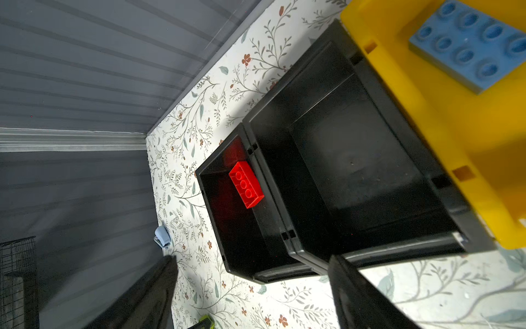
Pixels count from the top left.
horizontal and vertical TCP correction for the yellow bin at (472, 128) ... 16.9 cm to the right, 4.5 cm up
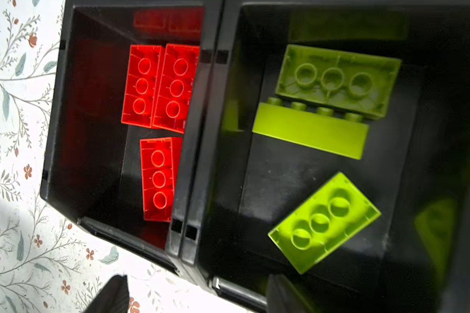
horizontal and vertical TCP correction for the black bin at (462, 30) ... 11.3 cm to the right, 7.8 cm up
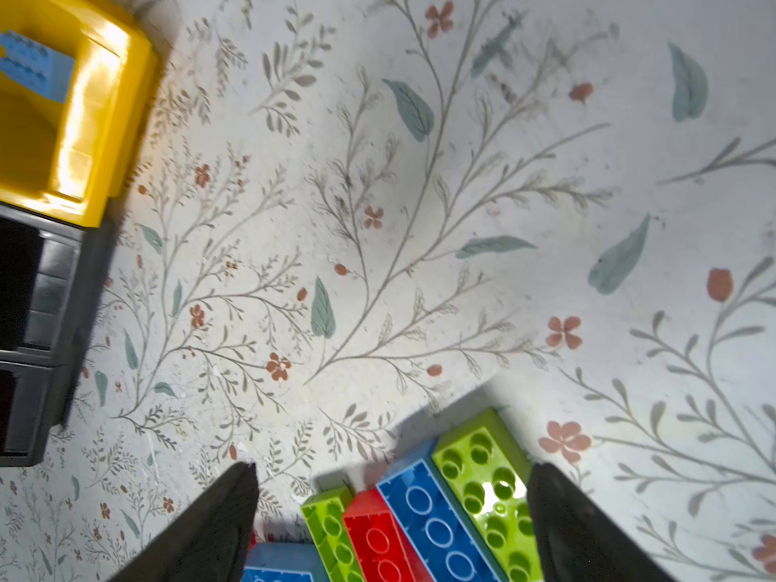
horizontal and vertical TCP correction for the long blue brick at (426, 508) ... 1.3 cm to the right, 7.1 cm down
